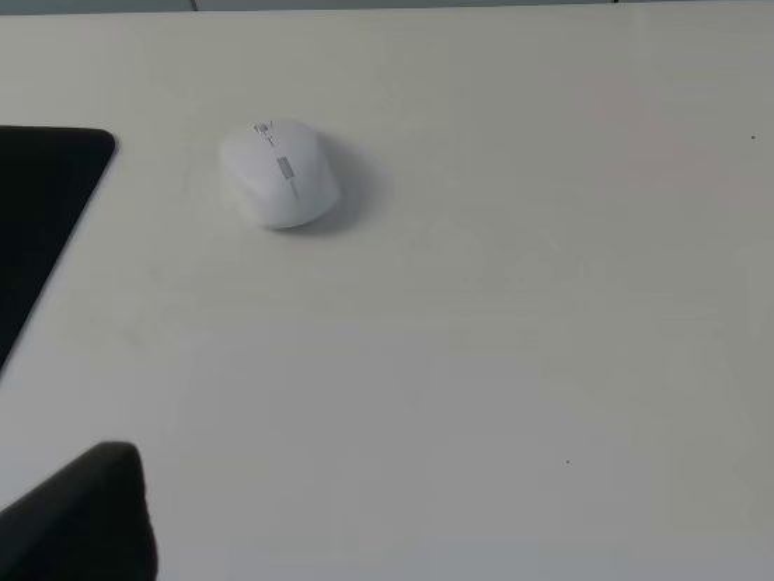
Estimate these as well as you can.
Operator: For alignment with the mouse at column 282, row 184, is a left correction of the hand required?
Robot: Yep
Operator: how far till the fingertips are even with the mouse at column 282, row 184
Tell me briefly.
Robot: It's 13.9 inches.
